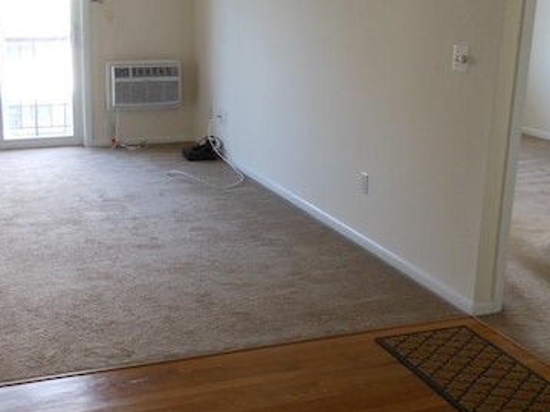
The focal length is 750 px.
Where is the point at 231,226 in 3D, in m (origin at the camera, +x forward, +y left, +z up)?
(4.66, 0.27, -0.13)

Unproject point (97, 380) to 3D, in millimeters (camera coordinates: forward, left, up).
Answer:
(2753, 658, -646)

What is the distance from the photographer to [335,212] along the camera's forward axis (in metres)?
4.68

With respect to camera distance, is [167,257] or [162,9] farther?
[162,9]

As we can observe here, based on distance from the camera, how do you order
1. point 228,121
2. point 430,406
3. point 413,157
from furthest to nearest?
point 228,121 → point 413,157 → point 430,406

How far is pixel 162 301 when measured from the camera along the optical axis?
11.4 feet

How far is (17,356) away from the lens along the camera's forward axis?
291 centimetres

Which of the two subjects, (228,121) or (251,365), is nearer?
(251,365)

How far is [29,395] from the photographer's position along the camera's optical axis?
264 centimetres

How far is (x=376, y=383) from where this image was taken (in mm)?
2822

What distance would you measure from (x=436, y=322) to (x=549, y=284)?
0.86 m

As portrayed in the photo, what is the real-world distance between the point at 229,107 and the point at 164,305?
322 cm

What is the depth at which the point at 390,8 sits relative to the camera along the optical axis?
12.9 ft

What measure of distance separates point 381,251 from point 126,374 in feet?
5.98

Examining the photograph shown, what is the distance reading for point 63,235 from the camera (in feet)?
14.3

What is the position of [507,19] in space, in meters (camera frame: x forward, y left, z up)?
(3.15, -0.96, 0.77)

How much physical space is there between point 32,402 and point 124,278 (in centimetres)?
119

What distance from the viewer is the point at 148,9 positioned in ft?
22.3

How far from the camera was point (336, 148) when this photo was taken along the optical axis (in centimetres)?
462

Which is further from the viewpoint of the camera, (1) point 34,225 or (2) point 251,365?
(1) point 34,225

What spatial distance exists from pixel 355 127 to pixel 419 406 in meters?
2.07

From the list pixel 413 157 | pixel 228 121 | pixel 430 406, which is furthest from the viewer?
pixel 228 121

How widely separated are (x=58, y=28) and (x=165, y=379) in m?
4.73
